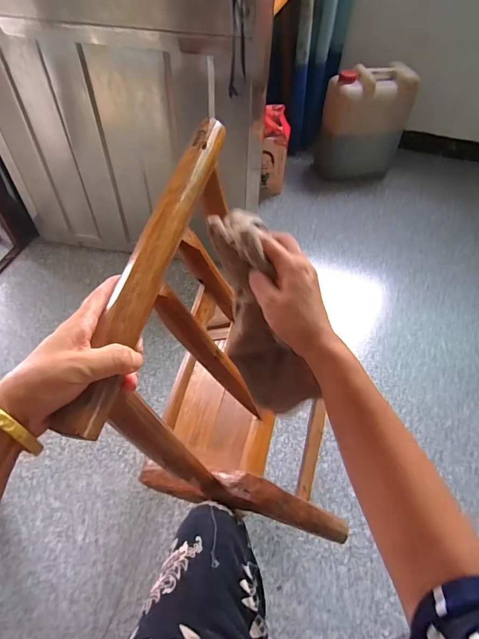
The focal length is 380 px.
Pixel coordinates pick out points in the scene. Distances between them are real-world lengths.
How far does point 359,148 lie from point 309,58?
0.39 m

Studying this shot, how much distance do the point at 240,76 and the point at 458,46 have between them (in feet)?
3.97

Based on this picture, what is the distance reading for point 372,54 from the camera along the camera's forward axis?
5.391 ft

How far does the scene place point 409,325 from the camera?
120.5cm

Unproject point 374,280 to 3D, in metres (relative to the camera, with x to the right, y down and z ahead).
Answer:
(0.471, -0.136, 1.314)

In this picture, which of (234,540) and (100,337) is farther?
(234,540)

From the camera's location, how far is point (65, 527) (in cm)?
81.8

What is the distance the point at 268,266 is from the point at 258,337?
81 mm

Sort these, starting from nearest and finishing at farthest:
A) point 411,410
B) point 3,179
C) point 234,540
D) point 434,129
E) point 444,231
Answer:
point 234,540
point 411,410
point 3,179
point 444,231
point 434,129

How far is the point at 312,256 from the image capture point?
1.40 meters

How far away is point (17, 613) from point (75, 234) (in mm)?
1037

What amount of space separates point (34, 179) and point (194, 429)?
38.10 inches

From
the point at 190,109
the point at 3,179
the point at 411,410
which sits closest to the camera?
the point at 190,109

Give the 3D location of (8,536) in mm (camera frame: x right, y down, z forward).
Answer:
(-490, 460, 799)

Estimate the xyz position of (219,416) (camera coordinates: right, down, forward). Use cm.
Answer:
(-3.4, 16.9, 65.6)

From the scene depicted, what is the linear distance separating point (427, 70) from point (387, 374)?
135.4 cm

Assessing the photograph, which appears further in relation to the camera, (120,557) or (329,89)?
(329,89)

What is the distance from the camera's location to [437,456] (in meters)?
0.95

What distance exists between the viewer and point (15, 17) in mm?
821

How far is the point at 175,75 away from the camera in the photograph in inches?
34.58

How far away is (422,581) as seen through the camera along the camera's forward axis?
0.29 m

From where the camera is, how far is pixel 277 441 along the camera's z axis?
0.96 meters

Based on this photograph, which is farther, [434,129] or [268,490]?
[434,129]
